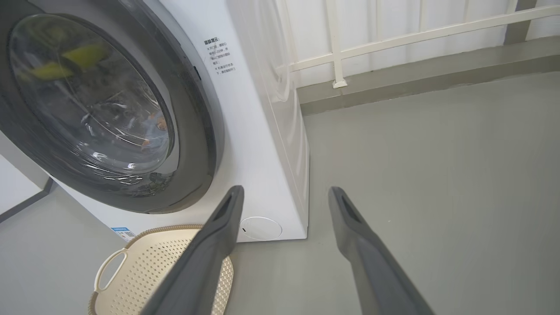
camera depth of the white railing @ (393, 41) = 955 millimeters.
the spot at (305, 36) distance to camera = 990 millimeters.
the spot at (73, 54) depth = 317 millimeters.
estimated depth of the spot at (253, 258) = 567 millimeters.
